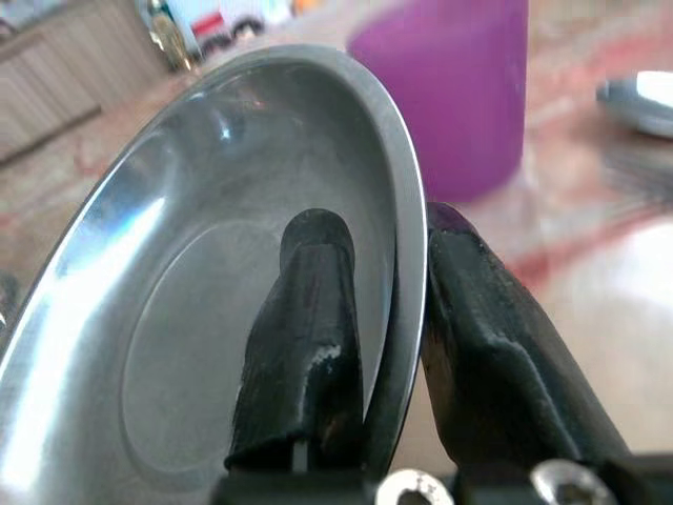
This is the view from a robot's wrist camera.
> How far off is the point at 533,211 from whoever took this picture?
About 186 mm
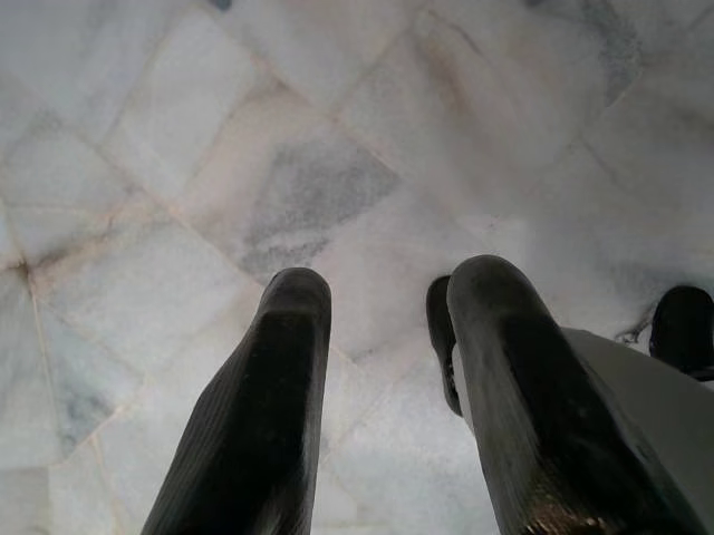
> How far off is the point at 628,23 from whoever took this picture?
About 602 mm
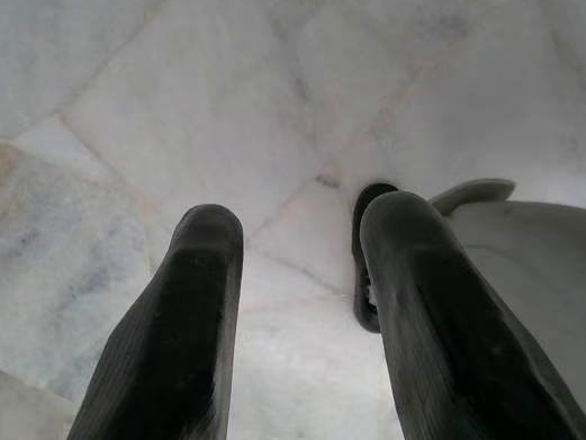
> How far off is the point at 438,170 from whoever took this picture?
About 611 mm
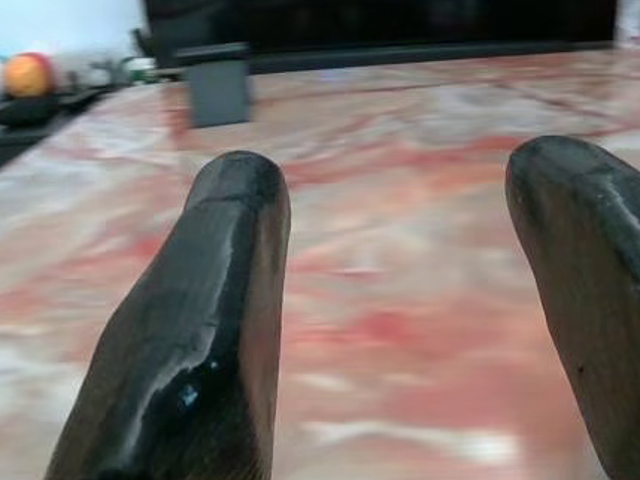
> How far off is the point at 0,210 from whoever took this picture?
About 483 mm
